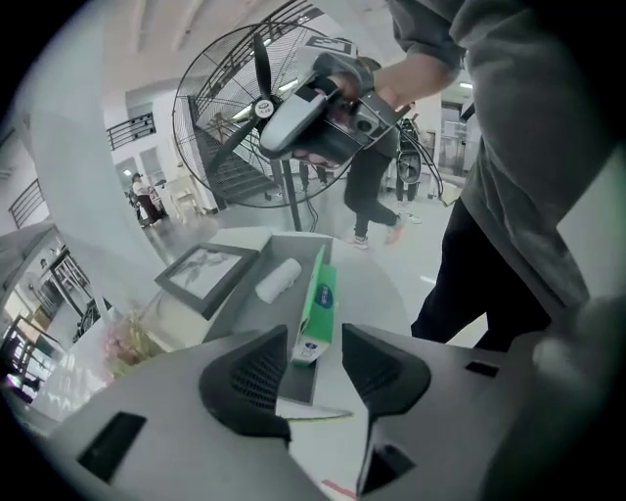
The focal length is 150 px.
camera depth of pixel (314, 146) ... 15.8 centimeters
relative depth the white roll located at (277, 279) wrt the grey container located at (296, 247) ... -6.0 centimeters
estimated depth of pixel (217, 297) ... 14.5 centimeters
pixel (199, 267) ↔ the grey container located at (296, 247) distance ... 17.1 centimeters
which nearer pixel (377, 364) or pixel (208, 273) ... pixel (377, 364)
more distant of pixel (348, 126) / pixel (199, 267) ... pixel (199, 267)
